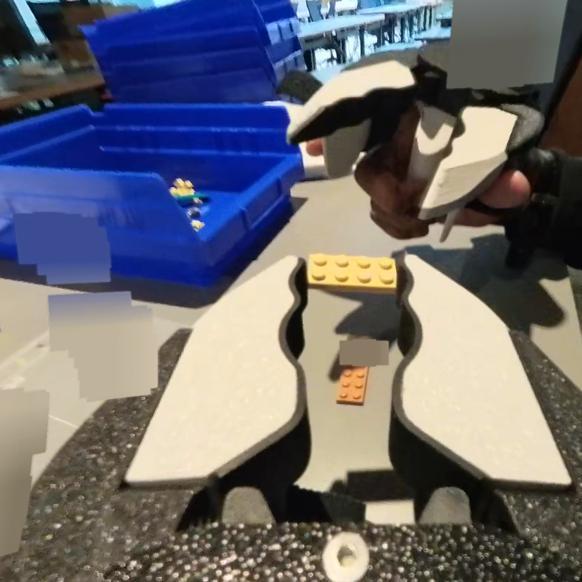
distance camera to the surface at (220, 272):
35.7cm
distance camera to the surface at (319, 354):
25.9cm
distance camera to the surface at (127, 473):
6.7cm
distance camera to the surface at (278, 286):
11.0cm
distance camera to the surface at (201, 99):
66.2cm
